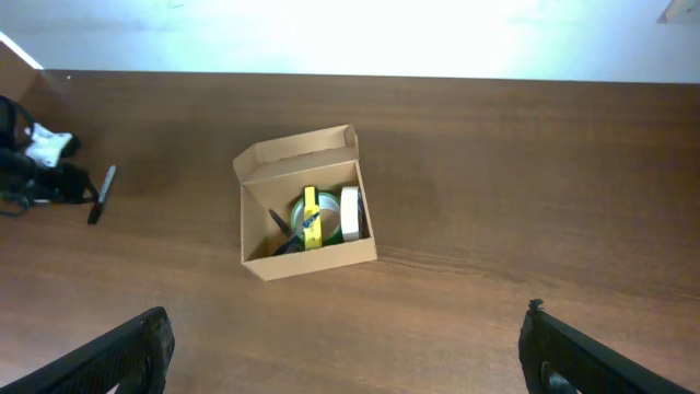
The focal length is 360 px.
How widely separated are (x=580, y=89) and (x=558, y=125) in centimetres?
10.6

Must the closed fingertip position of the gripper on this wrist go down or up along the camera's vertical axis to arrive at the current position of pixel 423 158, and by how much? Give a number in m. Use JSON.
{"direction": "up", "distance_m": 0.105}

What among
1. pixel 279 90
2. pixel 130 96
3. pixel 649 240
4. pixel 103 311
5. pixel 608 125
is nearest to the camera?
pixel 649 240

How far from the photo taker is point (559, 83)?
27.85 inches

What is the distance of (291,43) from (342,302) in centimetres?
53.4

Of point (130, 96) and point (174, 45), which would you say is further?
point (130, 96)

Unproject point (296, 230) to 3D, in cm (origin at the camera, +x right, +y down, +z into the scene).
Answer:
(-8.1, 5.6, 57.8)

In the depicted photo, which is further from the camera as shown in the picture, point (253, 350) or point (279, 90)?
point (279, 90)

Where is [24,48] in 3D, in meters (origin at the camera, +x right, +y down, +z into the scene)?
(-0.819, -0.374, 0.895)

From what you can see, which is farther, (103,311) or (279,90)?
(279,90)

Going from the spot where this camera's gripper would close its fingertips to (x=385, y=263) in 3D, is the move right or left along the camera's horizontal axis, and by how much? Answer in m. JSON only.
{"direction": "right", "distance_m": 0.063}

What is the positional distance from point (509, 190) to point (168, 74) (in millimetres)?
821

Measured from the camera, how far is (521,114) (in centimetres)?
68.3

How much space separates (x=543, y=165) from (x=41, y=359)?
0.913 m

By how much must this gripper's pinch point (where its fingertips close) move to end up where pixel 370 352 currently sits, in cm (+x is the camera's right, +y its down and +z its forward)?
(3.5, 19.5, 42.4)

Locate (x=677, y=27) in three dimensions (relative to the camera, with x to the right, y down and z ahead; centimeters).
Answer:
(54.6, -27.7, 58.3)

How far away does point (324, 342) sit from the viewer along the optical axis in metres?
0.535

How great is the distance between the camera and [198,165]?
28.63 inches

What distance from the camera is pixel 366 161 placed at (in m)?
0.679

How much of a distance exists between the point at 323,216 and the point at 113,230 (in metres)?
0.426

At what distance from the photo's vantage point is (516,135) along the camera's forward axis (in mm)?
662

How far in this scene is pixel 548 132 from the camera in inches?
25.81

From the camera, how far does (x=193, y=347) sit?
55.7cm

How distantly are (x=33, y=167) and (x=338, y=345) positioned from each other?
1.777ft

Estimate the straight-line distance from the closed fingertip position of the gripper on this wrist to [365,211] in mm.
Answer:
441

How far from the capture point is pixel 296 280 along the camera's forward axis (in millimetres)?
586

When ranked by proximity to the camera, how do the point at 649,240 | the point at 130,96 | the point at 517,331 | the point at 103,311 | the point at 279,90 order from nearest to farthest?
the point at 517,331 < the point at 649,240 < the point at 103,311 < the point at 279,90 < the point at 130,96
